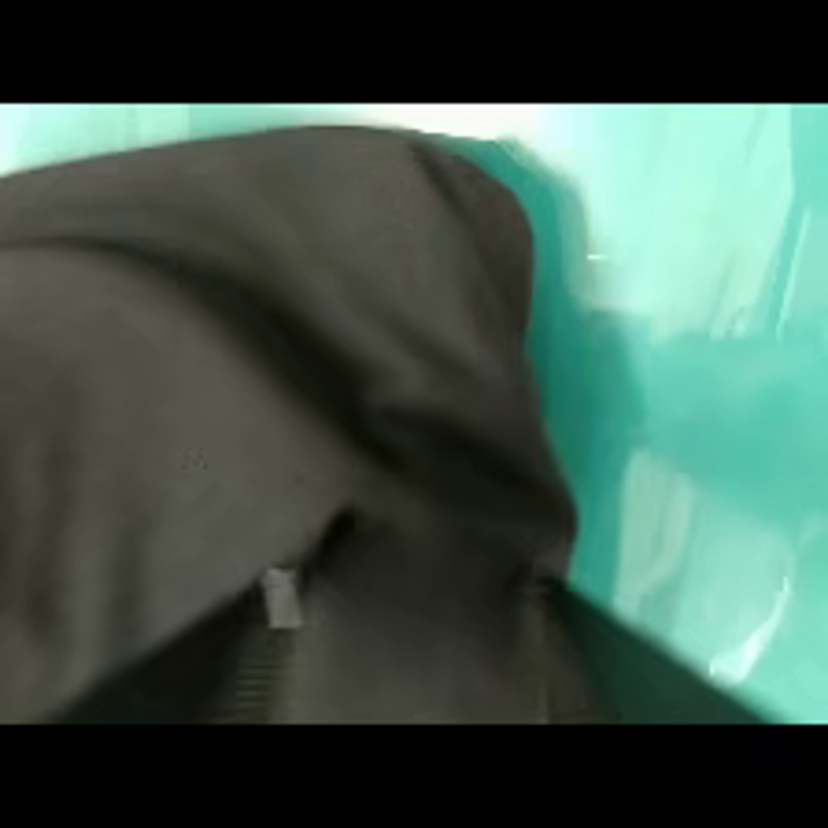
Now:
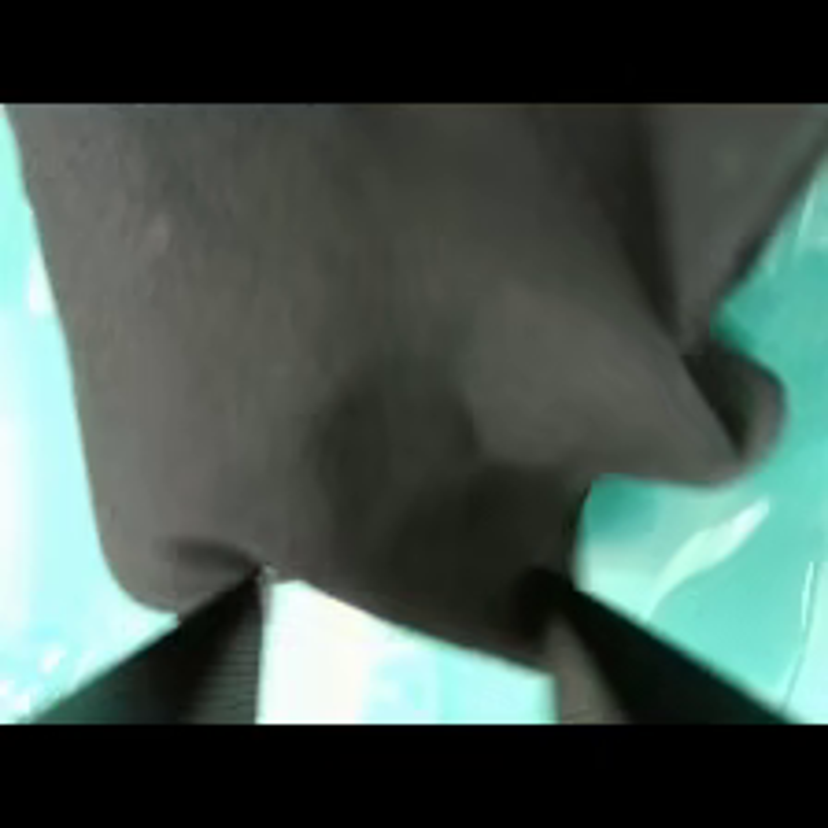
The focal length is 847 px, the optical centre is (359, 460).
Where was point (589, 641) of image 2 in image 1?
on the gripper
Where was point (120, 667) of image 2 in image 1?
on the gripper
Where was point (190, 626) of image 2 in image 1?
on the gripper
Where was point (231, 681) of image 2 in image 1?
on the gripper
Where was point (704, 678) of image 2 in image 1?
on the gripper
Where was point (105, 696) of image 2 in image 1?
on the gripper
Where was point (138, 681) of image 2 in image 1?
on the gripper
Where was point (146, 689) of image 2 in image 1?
on the gripper
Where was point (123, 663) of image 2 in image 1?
on the gripper
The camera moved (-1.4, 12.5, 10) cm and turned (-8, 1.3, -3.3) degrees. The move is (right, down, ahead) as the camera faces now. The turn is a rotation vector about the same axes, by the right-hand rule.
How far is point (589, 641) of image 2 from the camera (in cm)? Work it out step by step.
Same point in image 1: it moves with the camera, so can't triangulate
Depth by eye: about 13.1 cm
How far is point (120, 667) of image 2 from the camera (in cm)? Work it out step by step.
Same point in image 1: it moves with the camera, so can't triangulate
Depth by eye: about 12.3 cm
